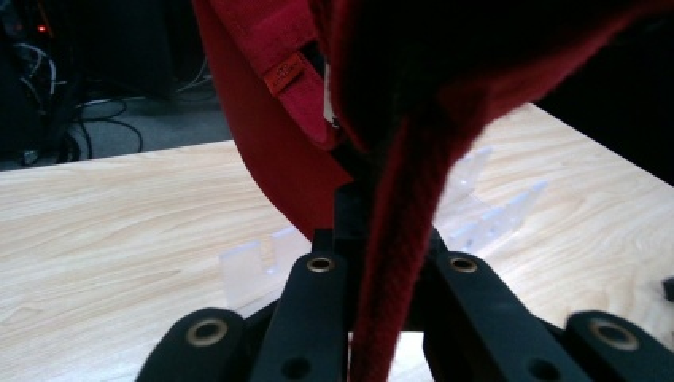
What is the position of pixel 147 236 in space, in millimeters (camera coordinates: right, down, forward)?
(-170, 38, 303)

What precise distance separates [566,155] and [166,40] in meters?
1.307

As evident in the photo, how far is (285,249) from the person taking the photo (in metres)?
0.250

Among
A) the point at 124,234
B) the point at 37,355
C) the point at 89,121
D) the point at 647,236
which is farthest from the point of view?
the point at 89,121

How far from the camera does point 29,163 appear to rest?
1.244 m

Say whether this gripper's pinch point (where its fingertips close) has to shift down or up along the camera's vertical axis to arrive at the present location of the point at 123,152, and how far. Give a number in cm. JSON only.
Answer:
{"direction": "up", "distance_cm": 16.9}

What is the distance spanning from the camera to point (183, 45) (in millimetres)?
1561

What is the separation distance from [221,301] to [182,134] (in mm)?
1419

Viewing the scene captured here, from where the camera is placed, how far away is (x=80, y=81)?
149.0 cm

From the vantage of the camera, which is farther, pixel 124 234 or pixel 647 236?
pixel 647 236

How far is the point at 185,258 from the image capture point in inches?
11.43

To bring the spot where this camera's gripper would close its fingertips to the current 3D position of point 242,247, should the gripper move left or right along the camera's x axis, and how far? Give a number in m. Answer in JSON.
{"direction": "left", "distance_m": 0.072}

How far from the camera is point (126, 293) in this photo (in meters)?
0.261

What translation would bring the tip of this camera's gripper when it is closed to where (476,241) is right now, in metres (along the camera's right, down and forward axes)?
(0.114, 0.038, 0.194)

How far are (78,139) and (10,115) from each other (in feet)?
0.853

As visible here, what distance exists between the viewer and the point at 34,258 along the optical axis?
0.272 metres

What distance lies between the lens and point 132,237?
299 millimetres

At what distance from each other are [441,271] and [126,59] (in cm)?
166.2

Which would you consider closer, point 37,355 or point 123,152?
point 37,355

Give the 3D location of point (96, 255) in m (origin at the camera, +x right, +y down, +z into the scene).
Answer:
(-0.201, 0.052, 0.282)

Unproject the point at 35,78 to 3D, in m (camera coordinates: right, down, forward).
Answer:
(-1.155, -0.436, 1.299)

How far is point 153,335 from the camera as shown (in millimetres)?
241

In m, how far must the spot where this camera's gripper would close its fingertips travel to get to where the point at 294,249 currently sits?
0.153

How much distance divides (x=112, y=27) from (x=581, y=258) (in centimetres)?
162.2

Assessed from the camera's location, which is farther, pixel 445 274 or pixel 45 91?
pixel 45 91

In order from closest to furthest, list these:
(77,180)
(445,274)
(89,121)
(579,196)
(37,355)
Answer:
(445,274)
(37,355)
(77,180)
(579,196)
(89,121)

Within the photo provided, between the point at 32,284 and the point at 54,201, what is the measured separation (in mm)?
93
